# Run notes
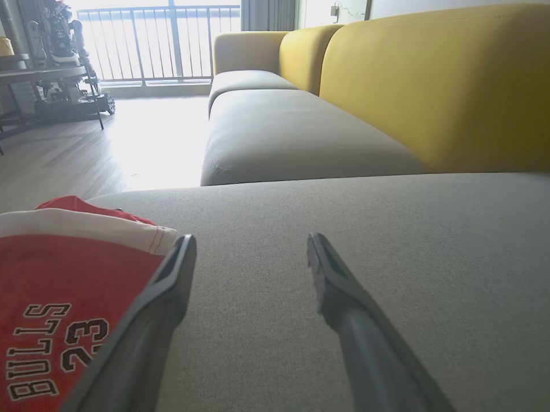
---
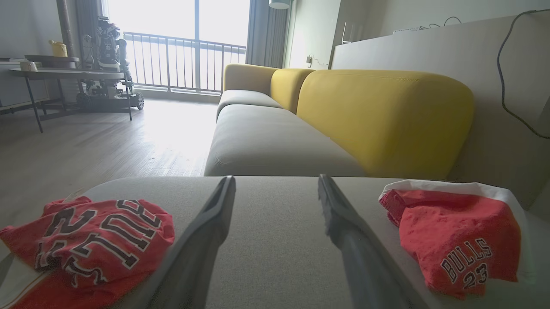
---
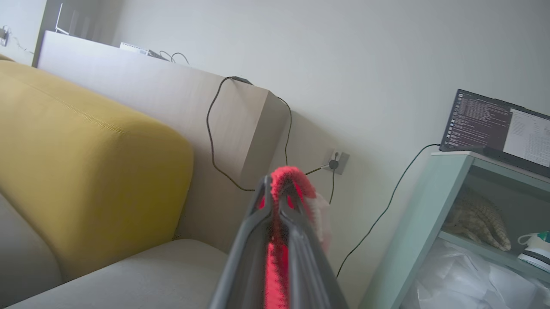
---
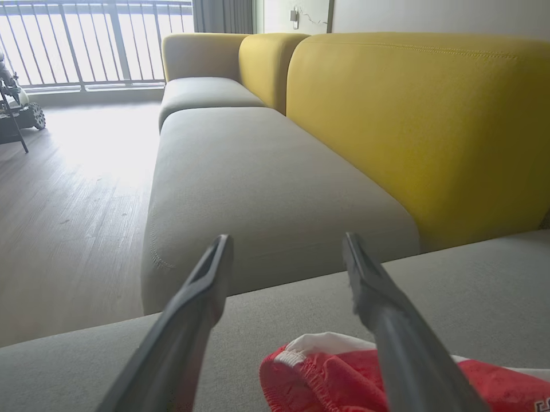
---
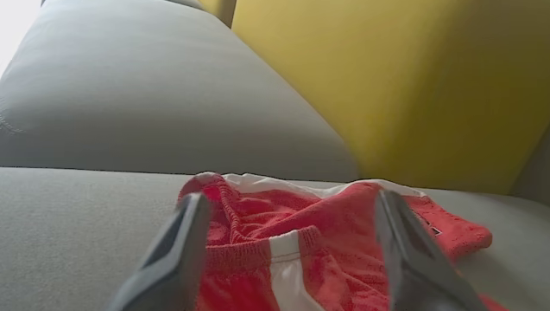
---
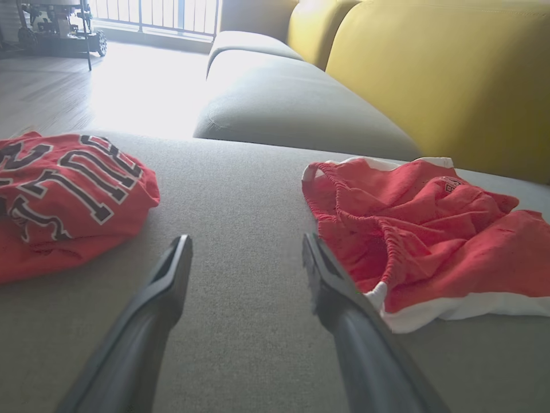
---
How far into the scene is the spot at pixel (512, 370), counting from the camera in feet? 0.7
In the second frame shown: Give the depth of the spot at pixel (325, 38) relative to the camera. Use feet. 5.8
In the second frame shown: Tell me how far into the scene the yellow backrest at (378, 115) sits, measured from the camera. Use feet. 2.4
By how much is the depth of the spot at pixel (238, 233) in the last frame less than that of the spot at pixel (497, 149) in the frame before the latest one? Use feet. 1.5
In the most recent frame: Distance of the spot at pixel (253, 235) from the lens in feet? 0.8
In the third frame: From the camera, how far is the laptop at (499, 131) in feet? 2.4
